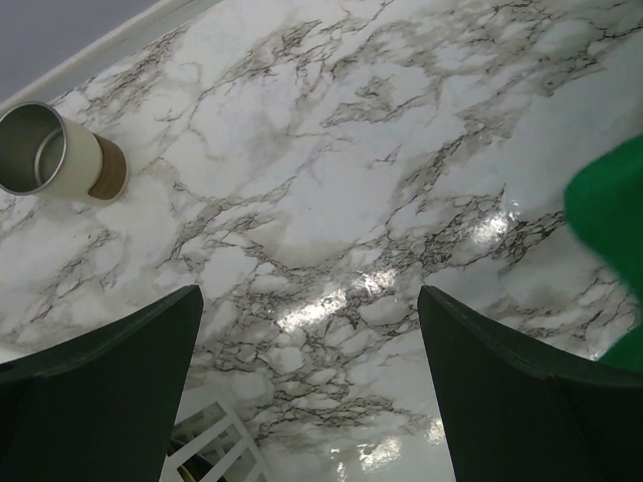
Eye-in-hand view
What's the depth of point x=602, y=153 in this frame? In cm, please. 30.3 cm
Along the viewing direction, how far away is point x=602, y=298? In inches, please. 11.6 in
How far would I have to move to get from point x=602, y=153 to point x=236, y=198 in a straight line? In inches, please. 12.0 in
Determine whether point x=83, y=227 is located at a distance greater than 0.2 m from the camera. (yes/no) yes
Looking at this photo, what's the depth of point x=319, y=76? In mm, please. 357 mm
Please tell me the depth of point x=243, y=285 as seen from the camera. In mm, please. 354 mm
